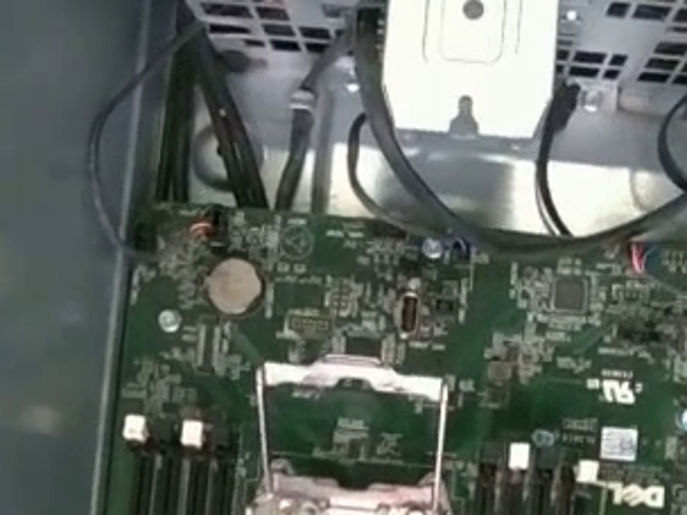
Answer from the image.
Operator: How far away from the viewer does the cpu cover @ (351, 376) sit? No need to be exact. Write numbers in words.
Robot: Thirty-two centimetres
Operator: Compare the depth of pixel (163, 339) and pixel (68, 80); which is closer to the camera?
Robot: Pixel (68, 80)
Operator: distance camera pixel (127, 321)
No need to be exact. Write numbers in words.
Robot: Thirty-four centimetres
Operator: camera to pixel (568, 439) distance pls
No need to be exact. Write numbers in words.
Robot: Thirty-two centimetres
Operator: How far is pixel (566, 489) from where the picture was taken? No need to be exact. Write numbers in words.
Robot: Thirty-one centimetres
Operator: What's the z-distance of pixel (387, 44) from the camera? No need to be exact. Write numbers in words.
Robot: Twenty-six centimetres
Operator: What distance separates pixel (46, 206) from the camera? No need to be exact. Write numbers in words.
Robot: Twenty-eight centimetres
